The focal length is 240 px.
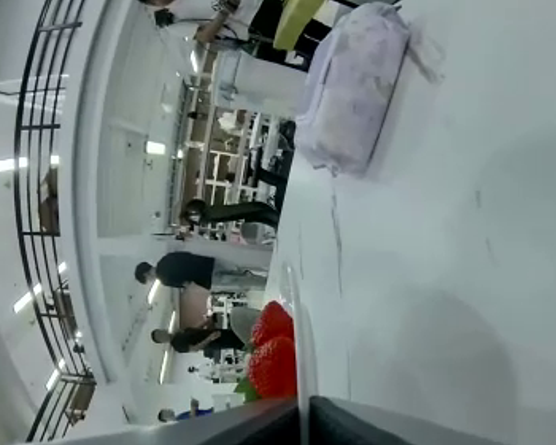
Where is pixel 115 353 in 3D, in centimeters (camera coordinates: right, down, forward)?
(-254.7, 183.3, 297.3)

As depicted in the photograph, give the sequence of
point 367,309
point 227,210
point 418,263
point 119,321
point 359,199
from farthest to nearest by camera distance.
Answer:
point 119,321 → point 227,210 → point 359,199 → point 367,309 → point 418,263

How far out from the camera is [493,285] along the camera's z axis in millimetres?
98

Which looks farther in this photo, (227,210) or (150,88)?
(150,88)

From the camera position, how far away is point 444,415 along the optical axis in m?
0.097

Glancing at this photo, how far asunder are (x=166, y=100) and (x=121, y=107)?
80.1 centimetres

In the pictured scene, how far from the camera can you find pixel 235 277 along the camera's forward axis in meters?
2.767

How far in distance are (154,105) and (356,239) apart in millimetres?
4998

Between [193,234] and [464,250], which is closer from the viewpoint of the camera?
[464,250]

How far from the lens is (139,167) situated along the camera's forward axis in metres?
3.940

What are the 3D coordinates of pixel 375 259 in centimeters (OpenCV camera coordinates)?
(9.0, 3.2, 20.8)

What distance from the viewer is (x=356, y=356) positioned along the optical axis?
20.3 cm

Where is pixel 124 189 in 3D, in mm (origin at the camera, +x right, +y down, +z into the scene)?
(-2294, -565, 3441)

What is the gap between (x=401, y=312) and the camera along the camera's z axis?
0.162 meters

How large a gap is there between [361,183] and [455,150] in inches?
4.66

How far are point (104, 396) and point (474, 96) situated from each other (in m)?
4.911

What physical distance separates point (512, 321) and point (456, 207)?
8.0 centimetres

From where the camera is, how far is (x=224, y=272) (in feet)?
9.296

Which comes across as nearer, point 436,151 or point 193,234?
point 436,151

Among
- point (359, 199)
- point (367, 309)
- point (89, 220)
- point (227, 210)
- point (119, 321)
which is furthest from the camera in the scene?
point (119, 321)

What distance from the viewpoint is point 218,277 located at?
107.10 inches

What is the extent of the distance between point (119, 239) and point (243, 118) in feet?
6.858

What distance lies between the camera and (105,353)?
2.931 meters
